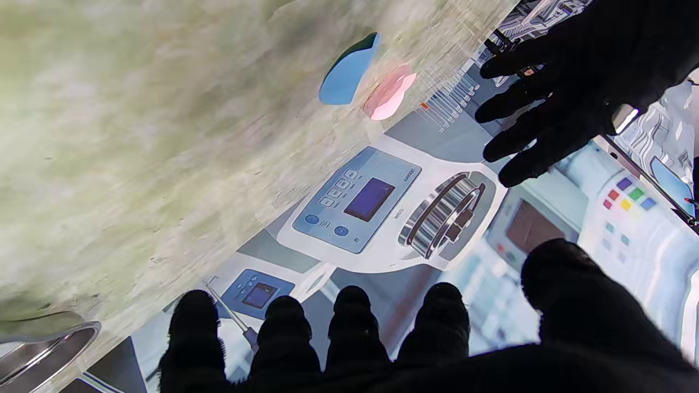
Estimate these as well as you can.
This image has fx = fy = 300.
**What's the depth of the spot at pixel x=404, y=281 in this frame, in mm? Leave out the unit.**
660

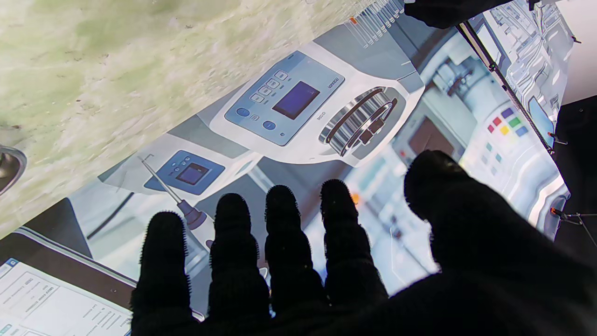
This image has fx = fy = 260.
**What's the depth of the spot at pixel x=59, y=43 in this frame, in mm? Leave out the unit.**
171

